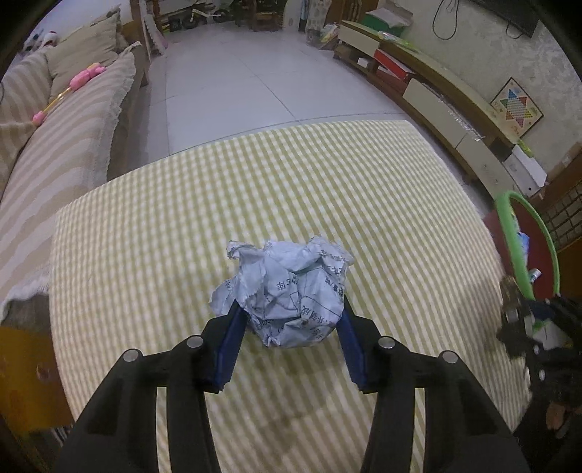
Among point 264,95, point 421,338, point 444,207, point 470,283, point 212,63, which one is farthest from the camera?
point 212,63

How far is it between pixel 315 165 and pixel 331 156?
2.8 cm

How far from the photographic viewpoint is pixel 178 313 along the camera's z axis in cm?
14.9

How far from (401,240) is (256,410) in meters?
0.193

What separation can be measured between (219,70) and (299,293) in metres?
1.710

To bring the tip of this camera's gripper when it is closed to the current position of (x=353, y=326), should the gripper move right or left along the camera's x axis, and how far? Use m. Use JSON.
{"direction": "right", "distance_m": 0.027}

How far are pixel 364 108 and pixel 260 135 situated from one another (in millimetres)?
1144

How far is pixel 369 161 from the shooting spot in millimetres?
236

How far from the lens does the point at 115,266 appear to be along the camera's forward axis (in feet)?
0.513

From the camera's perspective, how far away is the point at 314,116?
0.961m

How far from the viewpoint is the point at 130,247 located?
6.50 inches

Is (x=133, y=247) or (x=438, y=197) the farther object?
(x=438, y=197)

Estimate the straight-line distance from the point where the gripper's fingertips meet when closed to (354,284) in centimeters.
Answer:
6.8

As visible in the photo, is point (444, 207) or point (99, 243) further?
point (444, 207)

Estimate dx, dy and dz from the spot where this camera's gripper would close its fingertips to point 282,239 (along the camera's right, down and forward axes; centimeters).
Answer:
(-0.7, -3.9, 5.4)

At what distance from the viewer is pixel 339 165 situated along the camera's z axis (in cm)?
22.6

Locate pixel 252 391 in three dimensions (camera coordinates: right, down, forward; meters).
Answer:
(-0.028, 0.104, 0.133)

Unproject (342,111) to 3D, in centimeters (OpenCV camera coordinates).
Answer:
(27.2, -70.2, 101.2)

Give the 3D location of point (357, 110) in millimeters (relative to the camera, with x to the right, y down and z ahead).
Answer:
(370, -749, 1044)

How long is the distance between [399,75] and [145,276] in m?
1.550

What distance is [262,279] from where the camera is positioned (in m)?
0.100

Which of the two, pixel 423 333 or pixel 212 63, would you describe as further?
pixel 212 63

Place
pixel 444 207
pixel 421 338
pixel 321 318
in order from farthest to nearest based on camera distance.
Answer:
pixel 444 207
pixel 421 338
pixel 321 318

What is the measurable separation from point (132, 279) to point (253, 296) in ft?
0.429

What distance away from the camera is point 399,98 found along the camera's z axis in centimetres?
109.3

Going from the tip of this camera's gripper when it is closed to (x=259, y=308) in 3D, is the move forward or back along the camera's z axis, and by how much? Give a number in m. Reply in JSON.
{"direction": "back", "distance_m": 0.033}

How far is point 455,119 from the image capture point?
0.809m
